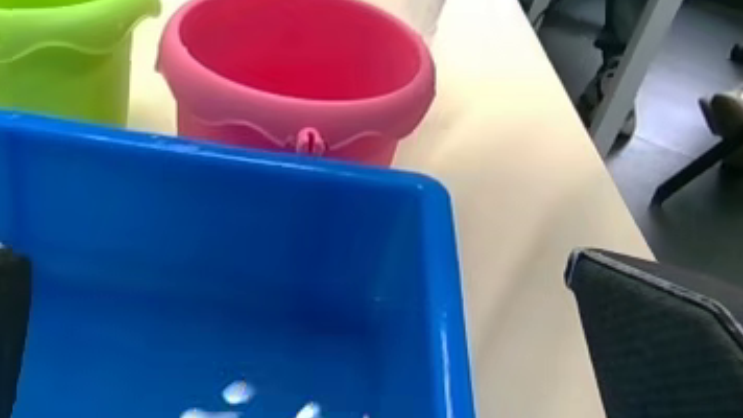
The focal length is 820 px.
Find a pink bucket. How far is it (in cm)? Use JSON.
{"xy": [268, 65], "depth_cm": 36.9}
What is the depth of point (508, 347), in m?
0.314
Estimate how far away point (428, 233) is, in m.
0.250
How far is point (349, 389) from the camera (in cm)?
27.7
